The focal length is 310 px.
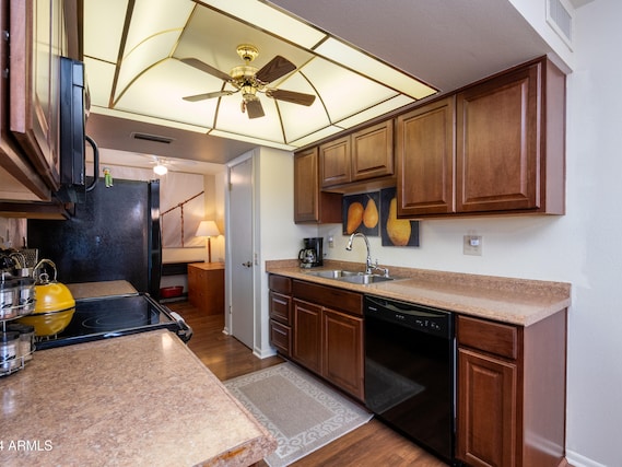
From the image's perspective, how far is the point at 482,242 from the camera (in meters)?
2.06

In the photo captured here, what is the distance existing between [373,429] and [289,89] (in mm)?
2550

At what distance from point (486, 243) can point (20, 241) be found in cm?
313

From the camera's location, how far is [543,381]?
148 cm

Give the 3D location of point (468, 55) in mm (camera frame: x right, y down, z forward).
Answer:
(782, -882, 1528)

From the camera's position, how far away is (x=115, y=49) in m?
1.81

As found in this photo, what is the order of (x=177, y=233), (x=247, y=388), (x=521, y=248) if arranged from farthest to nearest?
(x=177, y=233)
(x=247, y=388)
(x=521, y=248)

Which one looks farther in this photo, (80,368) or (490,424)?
(490,424)

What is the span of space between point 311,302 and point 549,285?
64.9 inches

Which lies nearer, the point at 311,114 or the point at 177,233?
the point at 311,114

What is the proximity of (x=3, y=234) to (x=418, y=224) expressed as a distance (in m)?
2.59

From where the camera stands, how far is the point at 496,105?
1679 millimetres

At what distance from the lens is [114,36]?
67.9 inches

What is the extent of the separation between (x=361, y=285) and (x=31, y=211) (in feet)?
5.93

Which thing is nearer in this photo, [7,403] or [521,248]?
[7,403]

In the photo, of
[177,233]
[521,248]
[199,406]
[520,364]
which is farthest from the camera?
[177,233]

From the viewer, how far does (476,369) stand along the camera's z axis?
150cm

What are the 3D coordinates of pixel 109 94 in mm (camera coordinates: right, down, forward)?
(-1324, -916, 2135)

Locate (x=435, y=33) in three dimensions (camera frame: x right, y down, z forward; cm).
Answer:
(56, -89, 138)

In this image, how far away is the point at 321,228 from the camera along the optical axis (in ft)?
11.5

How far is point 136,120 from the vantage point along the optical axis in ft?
7.84

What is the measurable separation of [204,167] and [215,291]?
2.21 meters

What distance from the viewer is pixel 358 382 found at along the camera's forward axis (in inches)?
86.3
